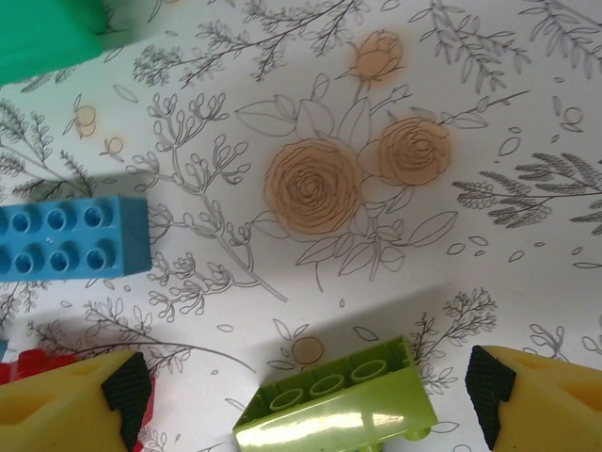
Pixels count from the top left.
> Tallying items from right to left across the image, does the green lego located at column 364, row 399 get tallied before the larger blue brick located at column 95, row 237?
Options: no | yes
yes
> Starting a slow upward pan at the bottom of the picture, which would a viewer see before the other: the green lego located at column 364, row 399 or the larger blue brick located at column 95, row 237?
Options: the larger blue brick | the green lego
the green lego
